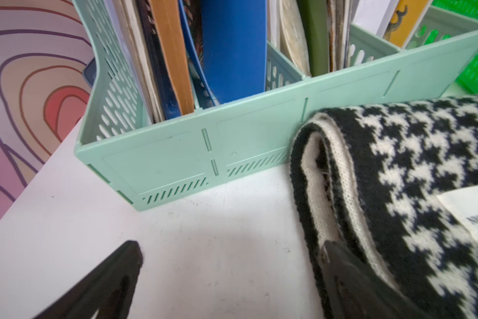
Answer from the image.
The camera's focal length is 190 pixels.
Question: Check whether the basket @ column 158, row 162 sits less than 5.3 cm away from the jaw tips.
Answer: no

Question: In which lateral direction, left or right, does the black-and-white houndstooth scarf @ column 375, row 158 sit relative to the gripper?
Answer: I'd say right.

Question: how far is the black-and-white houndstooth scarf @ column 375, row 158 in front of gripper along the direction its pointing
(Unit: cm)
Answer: Something like 4 cm.

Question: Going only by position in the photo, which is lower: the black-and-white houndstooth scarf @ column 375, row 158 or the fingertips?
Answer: The fingertips are lower in the photo.

